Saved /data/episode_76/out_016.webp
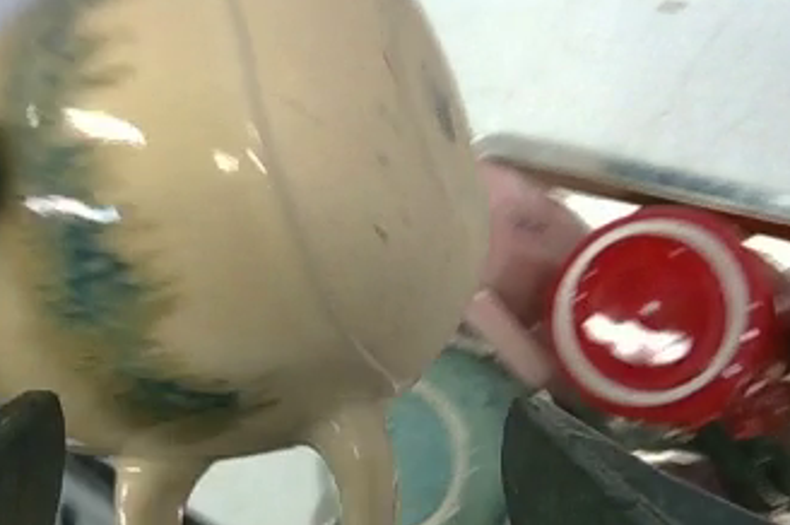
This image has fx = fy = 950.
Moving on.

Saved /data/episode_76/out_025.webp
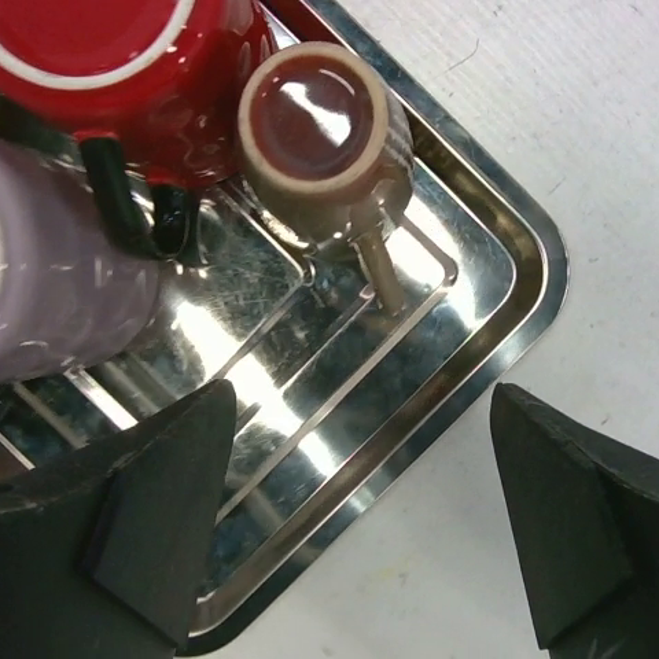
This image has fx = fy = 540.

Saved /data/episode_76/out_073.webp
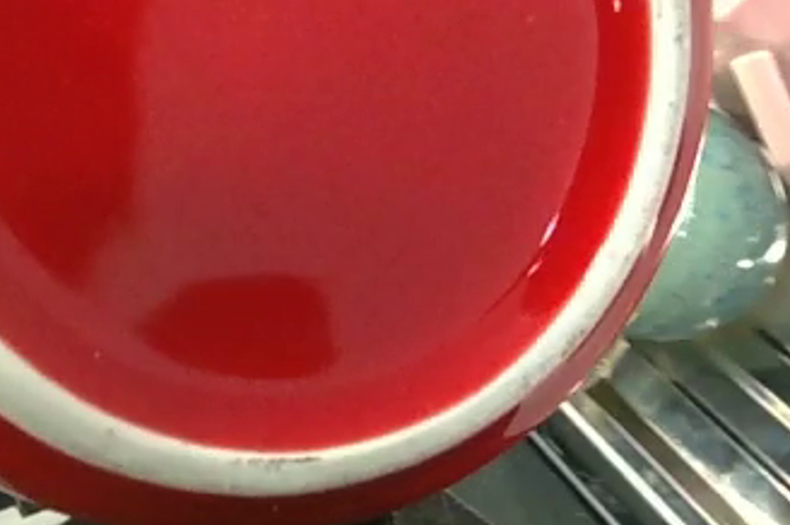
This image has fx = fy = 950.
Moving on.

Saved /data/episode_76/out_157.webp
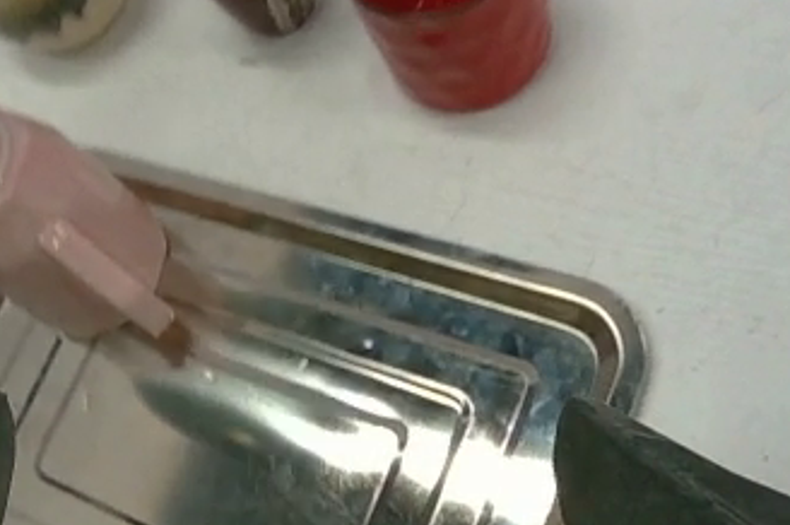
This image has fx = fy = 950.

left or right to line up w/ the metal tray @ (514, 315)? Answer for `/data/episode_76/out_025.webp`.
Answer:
Right
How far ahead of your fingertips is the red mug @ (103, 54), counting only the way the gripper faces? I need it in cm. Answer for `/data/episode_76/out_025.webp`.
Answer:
Approximately 7.1 centimetres
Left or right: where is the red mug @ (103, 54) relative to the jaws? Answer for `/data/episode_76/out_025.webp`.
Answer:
Left
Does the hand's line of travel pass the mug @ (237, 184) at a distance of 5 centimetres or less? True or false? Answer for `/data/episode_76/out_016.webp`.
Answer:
True
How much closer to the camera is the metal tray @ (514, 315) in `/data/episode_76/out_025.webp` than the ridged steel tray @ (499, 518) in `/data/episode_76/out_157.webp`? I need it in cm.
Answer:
15.6 centimetres
